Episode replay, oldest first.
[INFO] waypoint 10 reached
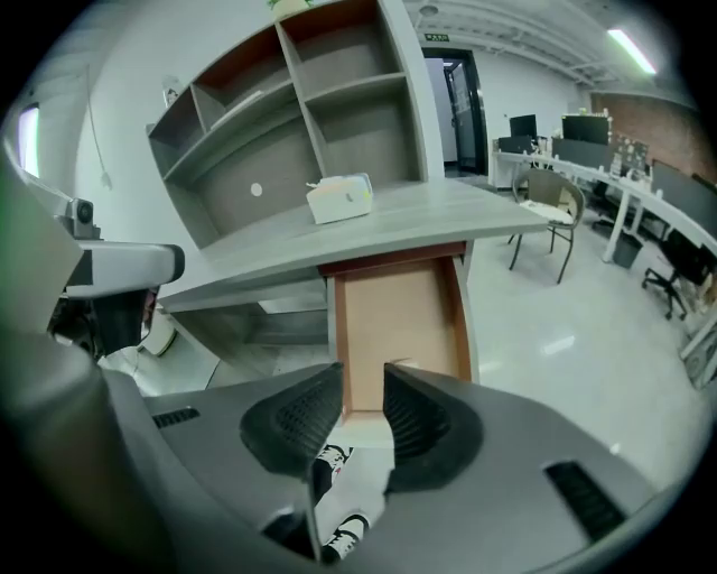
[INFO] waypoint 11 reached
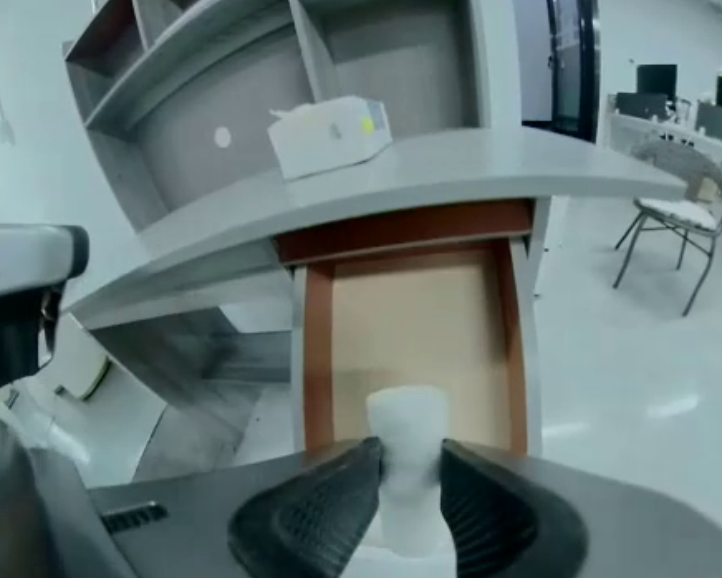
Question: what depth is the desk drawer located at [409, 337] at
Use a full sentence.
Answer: From the lens, the desk drawer located at [409, 337] is about 22.4 centimeters away.

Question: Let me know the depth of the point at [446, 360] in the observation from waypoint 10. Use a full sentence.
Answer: The camera sees the point at [446, 360] in the observation from waypoint 10 at a depth of 22.6 centimeters.

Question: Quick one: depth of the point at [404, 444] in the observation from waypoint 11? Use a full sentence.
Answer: Relative to the camera, the point at [404, 444] in the observation from waypoint 11 sits at a depth of 9.9 centimeters.

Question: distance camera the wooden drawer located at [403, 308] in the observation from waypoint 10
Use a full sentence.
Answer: Seen from the camera, the wooden drawer located at [403, 308] in the observation from waypoint 10 lies at a depth of 26.0 centimeters.

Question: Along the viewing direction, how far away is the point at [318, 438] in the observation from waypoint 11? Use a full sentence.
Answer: The depth of the point at [318, 438] in the observation from waypoint 11 is 19.6 centimeters.

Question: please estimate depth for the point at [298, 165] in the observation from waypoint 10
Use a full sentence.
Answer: The z-distance from the camera to the point at [298, 165] in the observation from waypoint 10 is 46.2 centimeters.

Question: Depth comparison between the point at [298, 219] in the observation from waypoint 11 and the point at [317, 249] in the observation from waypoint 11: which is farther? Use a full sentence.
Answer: Depth comparison of the point at [298, 219] in the observation from waypoint 11 and the point at [317, 249] in the observation from waypoint 11: the farther is the point at [317, 249] in the observation from waypoint 11.

